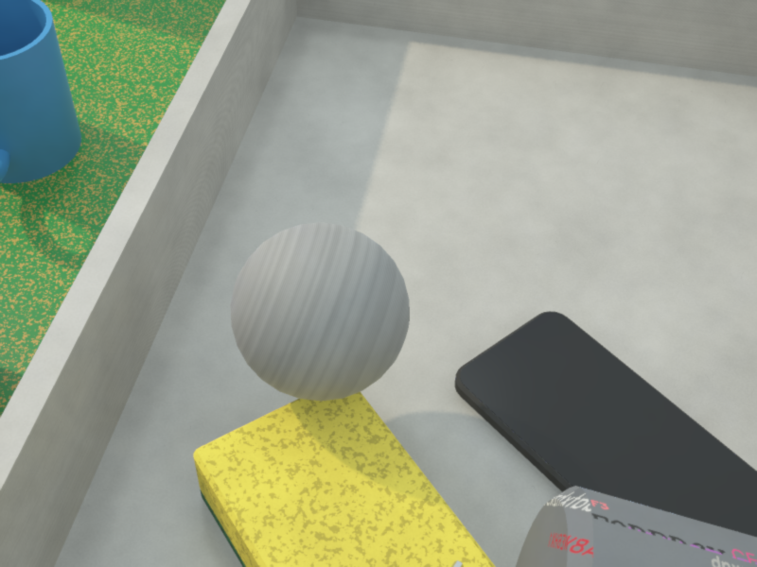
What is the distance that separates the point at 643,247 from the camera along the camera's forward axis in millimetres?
527

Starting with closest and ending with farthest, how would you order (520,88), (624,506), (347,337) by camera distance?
(624,506) < (347,337) < (520,88)

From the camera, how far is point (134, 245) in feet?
1.40

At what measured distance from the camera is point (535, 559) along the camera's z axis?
0.34m

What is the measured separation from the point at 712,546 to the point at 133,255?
0.26m

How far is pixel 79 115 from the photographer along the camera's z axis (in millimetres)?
592

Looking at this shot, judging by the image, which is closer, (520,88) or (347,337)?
(347,337)

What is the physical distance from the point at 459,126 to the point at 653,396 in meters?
0.22

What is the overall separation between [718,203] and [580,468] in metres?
0.21

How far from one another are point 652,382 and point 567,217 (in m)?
0.12

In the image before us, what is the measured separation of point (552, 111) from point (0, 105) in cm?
31.9

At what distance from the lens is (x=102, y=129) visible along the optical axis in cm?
58.4

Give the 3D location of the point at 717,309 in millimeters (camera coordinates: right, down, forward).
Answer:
(173, 13, 498)

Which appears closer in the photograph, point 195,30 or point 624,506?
point 624,506

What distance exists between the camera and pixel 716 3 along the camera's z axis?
0.60 metres

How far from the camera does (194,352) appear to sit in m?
0.47

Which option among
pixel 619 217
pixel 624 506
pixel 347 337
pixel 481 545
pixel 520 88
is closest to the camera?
pixel 624 506

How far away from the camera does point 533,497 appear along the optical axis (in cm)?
42.1

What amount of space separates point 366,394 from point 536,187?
0.17 m

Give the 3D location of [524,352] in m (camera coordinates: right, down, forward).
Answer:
(0.069, 0.033, 0.465)

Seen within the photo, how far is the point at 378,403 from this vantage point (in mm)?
452

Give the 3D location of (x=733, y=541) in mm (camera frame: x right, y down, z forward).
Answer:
(115, 83, 316)
